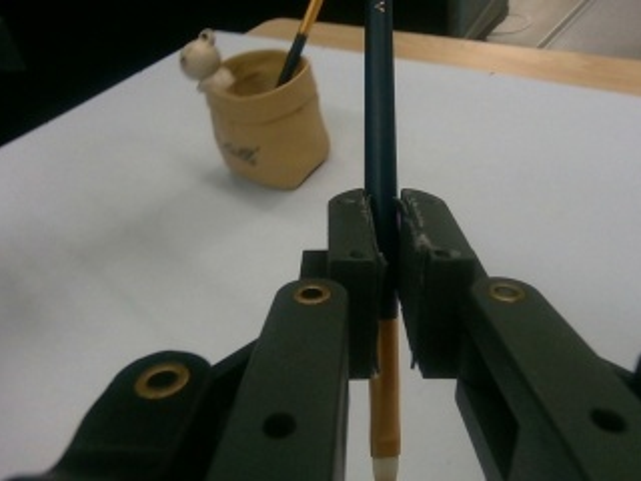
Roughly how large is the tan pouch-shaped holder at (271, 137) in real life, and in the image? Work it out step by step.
Physical span ≈ 10.0 cm
Opposite edges: (251, 54), (283, 186)
Apparent span = sqrt((283 - 251)^2 + (186 - 54)^2) = 136 px
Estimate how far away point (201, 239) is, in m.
0.30
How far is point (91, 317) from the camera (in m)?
0.27
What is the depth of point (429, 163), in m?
0.32
